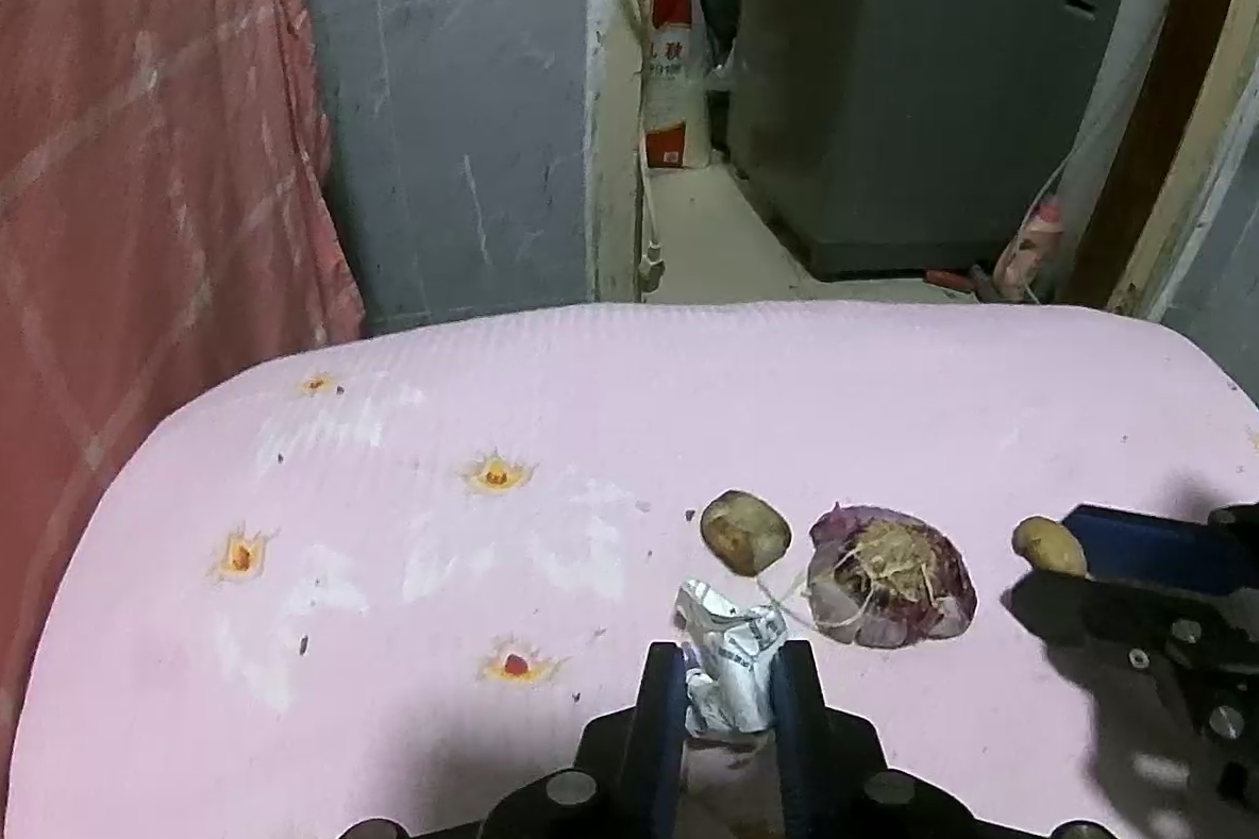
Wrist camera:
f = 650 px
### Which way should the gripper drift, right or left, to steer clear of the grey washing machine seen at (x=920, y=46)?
left

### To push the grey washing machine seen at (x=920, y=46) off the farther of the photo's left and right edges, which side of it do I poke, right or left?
right

